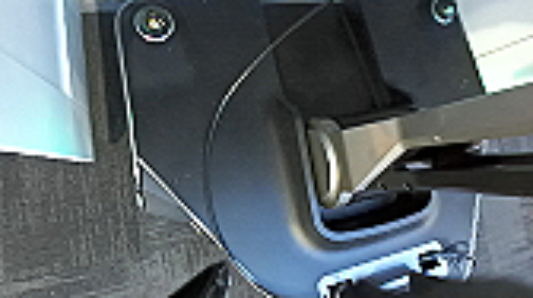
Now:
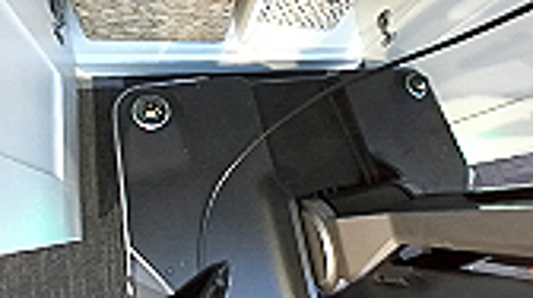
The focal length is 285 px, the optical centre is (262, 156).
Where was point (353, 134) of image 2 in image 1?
[368, 61]
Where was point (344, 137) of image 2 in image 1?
[357, 64]
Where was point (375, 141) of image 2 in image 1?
[392, 68]
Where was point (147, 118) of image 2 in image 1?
[150, 29]
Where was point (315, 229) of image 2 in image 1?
[321, 146]
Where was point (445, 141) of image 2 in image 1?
[467, 71]
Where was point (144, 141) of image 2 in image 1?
[147, 53]
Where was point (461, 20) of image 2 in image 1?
out of view
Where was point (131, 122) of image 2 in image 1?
[134, 33]
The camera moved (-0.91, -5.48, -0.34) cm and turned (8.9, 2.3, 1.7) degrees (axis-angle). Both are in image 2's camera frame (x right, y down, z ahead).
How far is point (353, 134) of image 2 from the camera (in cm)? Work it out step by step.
Match in image 1: (368, 61)
Lens distortion: small
With the camera's turn undone = (368, 61) rotated by (-8.9, -2.3, -1.7) degrees = (349, 106)
Shift in y = 106 - 134 = -28 px
Pixels from centre = 106 - 156 = -50 px
Depth = (focal length * move down - pixels from centre * move ahead) / shift = (285 * (-5.48) - (-50) * (-0.34)) / (-28) = (-1561.8 - 17) / (-28) = -1578.8 / (-28) = 56.4 cm
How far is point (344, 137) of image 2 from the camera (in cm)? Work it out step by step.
Match in image 1: (357, 64)
Lens distortion: small
With the camera's turn undone = (357, 64) rotated by (-8.9, -2.3, -1.7) degrees = (339, 109)
Shift in y = 109 - 137 = -28 px
Pixels from centre = 109 - 156 = -47 px
Depth = (focal length * move down - pixels from centre * move ahead) / shift = (285 * (-5.48) - (-47) * (-0.34)) / (-28) = (-1561.8 - 15.98) / (-28) = -1577.78 / (-28) = 56.3 cm
